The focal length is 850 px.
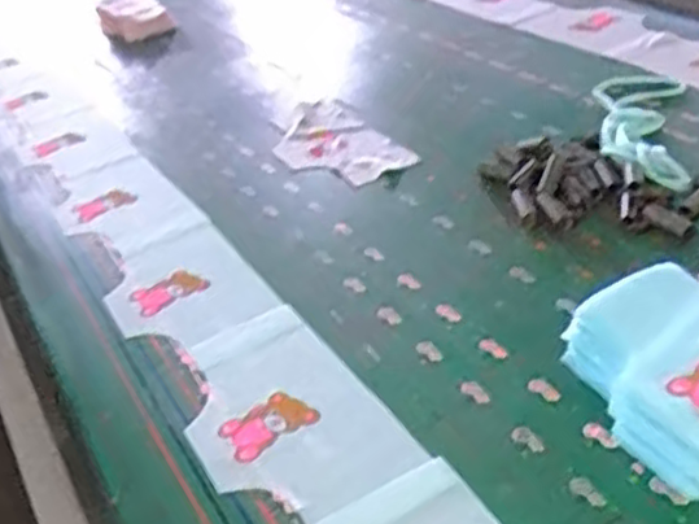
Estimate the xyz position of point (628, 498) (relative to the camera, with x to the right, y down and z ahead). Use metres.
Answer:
(0.225, 0.191, 0.678)

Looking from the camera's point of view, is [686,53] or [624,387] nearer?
[624,387]

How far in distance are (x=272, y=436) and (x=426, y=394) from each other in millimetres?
151

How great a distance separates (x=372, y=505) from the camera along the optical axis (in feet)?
2.340

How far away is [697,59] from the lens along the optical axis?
4.513 feet

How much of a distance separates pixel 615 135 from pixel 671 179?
0.155 metres

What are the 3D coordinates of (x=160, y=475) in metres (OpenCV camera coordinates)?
(-0.177, 0.199, 0.795)

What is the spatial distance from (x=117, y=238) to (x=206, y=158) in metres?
0.224

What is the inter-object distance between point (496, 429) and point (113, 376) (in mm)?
415

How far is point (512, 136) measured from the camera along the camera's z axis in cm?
123.7

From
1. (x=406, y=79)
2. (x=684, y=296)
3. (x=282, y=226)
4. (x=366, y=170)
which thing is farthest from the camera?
(x=406, y=79)

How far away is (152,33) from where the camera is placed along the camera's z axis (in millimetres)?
2046

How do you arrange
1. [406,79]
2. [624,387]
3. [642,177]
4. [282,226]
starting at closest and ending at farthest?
[624,387], [642,177], [282,226], [406,79]

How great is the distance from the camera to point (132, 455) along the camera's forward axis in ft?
2.717

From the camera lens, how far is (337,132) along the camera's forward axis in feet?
4.532

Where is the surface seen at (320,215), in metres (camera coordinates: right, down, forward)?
(-0.039, -0.063, 1.155)

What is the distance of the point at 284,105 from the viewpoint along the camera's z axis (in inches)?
60.15

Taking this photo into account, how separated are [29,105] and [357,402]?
1.365 m

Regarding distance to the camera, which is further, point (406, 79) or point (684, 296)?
point (406, 79)

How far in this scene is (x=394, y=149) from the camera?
4.217 feet

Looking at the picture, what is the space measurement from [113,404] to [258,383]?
155mm

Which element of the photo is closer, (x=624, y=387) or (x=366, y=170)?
(x=624, y=387)

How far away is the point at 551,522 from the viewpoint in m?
0.673
